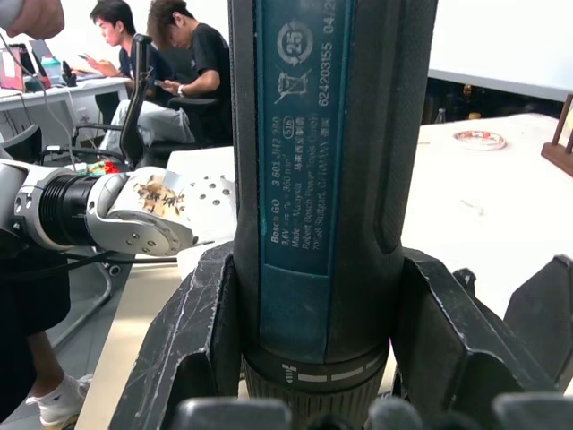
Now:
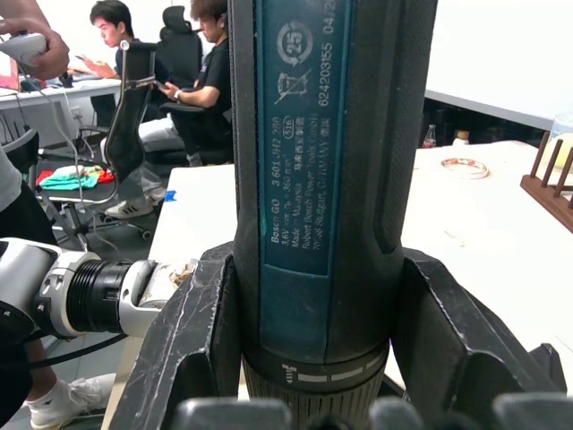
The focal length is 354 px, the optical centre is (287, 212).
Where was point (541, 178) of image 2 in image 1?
[564, 145]
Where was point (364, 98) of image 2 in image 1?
on the gripper
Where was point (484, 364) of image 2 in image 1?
on the gripper
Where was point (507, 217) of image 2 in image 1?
[529, 184]
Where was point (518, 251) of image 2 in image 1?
[544, 217]
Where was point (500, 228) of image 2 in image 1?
[523, 196]
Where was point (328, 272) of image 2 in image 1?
on the gripper
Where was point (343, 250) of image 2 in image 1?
on the gripper
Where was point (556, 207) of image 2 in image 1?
out of view
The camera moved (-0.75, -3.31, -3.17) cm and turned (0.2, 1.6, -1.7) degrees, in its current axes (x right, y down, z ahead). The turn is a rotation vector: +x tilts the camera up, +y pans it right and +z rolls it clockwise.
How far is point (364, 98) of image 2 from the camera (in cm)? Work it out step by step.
In image 1: it moves with the camera, so can't triangulate
Estimated depth: about 5.8 cm
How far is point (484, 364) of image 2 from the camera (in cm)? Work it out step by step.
In image 1: it moves with the camera, so can't triangulate
Estimated depth: about 5.6 cm
